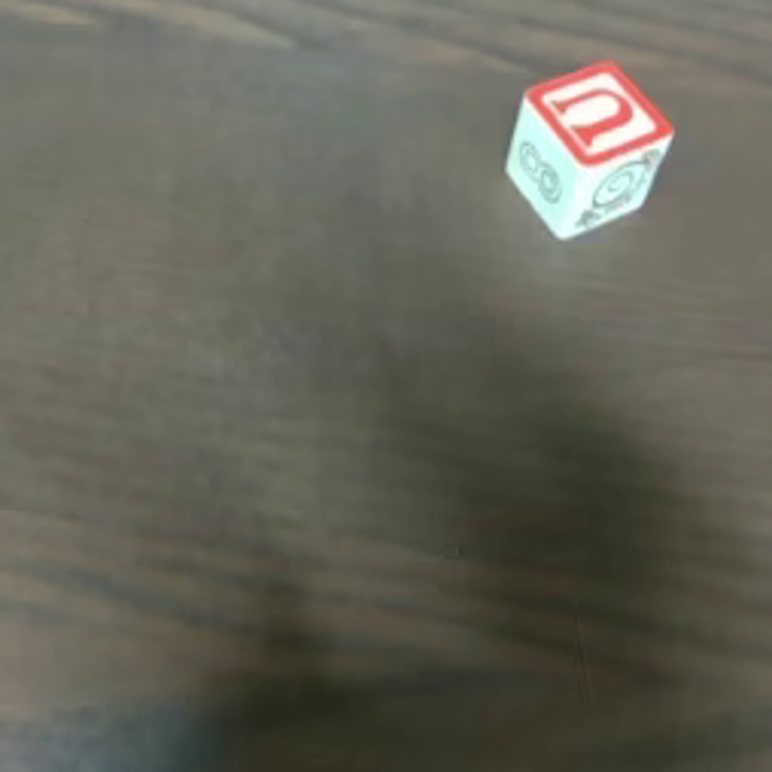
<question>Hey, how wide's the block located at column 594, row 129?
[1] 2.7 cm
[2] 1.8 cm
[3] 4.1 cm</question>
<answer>[3] 4.1 cm</answer>
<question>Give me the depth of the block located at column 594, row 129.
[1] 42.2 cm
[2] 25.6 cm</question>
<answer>[2] 25.6 cm</answer>
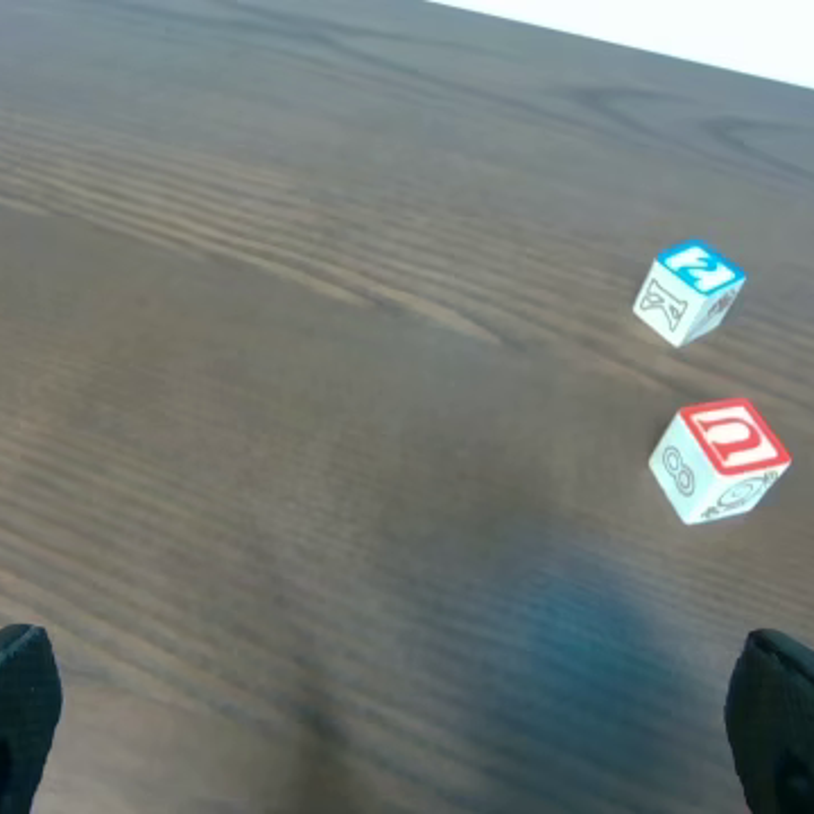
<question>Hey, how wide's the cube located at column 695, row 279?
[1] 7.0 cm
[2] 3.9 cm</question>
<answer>[2] 3.9 cm</answer>
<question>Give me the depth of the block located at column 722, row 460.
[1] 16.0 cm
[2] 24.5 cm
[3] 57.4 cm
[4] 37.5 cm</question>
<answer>[2] 24.5 cm</answer>
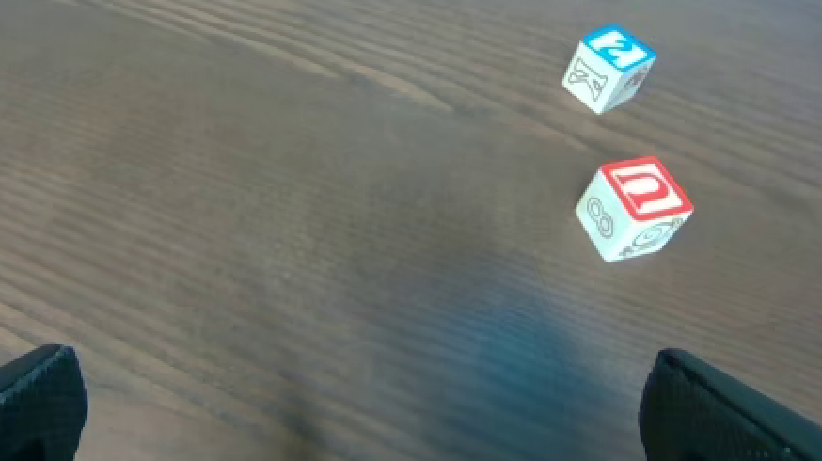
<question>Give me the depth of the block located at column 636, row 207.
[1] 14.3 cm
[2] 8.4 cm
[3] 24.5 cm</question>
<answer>[3] 24.5 cm</answer>
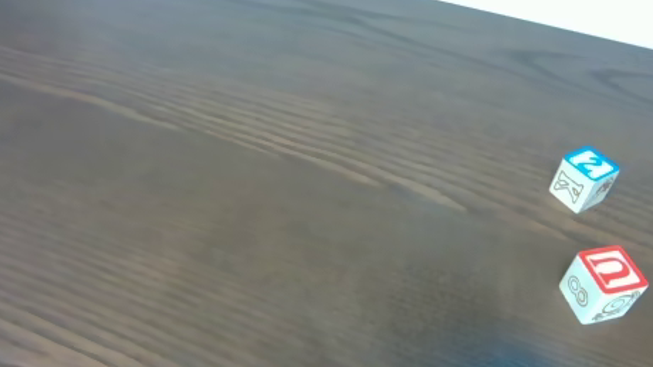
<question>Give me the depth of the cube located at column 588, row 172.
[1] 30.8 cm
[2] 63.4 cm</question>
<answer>[1] 30.8 cm</answer>
